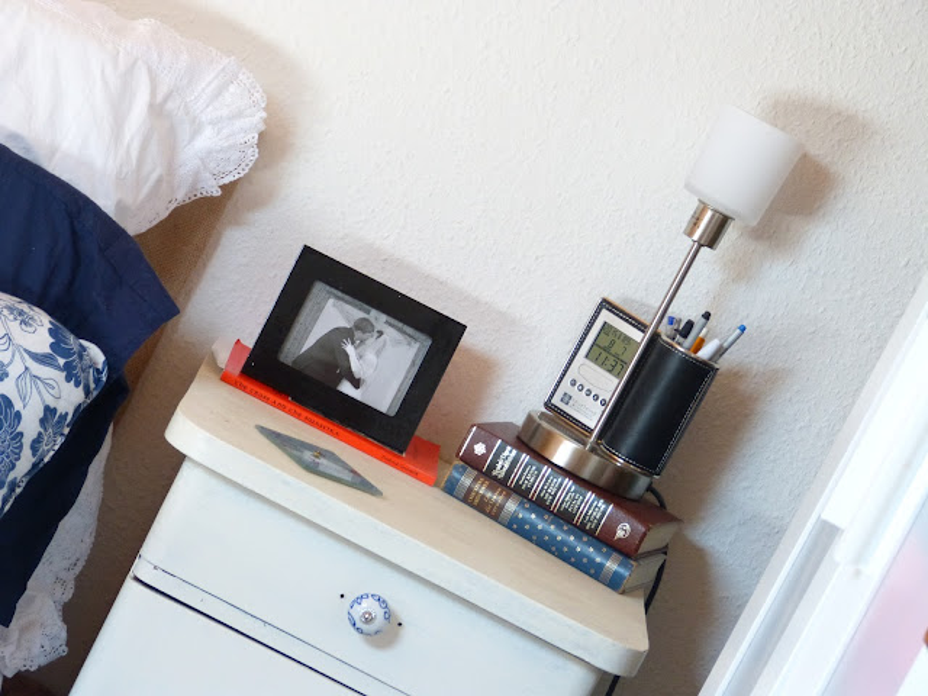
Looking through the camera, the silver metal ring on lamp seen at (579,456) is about 5 feet away.
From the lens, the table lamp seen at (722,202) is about 5 feet away.
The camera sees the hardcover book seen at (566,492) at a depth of 5 feet.
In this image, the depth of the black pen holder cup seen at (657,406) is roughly 5 feet.
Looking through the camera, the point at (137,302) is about 4 feet away.
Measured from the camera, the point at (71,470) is 4 feet away.
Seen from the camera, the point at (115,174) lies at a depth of 4 feet.
